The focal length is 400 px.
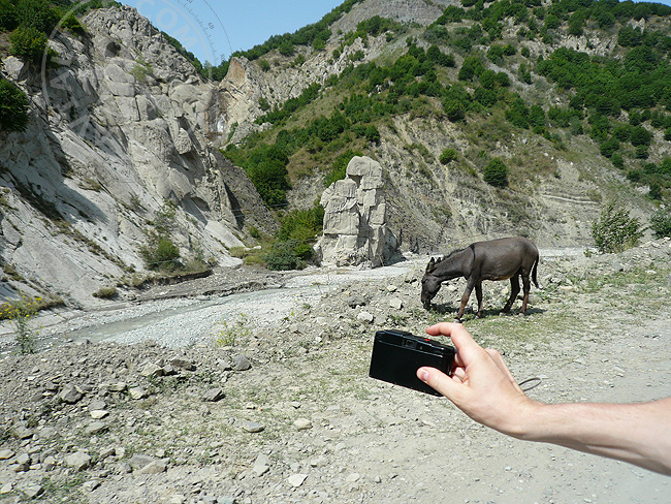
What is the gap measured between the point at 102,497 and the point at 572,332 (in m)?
8.61

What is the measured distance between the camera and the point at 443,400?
5.81 meters

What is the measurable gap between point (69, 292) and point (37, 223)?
13.7 ft

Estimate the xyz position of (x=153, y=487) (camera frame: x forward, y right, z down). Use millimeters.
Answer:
(4113, -1882, 2436)

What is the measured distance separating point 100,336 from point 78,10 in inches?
1983

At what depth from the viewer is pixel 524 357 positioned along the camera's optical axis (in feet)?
23.6

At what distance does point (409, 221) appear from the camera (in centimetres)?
4144

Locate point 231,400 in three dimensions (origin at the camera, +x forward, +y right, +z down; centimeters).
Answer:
(609, -159, 227)

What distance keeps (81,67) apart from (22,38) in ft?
18.2

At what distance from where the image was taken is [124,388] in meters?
6.34

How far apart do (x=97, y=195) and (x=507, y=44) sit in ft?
250

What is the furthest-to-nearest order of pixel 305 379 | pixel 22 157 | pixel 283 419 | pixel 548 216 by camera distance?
pixel 548 216 → pixel 22 157 → pixel 305 379 → pixel 283 419

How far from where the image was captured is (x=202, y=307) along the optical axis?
1611cm

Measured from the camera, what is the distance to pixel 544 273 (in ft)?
45.6

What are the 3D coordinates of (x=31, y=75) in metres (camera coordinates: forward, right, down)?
(21.91, -16.72, -9.68)

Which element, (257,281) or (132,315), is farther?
(257,281)

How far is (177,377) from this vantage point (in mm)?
6719

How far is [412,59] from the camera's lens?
218ft

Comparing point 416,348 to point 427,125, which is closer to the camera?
point 416,348

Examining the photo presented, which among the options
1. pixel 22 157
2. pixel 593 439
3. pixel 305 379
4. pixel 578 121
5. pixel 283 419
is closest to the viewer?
pixel 593 439

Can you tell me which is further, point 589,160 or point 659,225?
point 589,160

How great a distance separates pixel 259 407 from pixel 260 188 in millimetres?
42656

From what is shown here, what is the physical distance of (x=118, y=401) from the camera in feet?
19.9
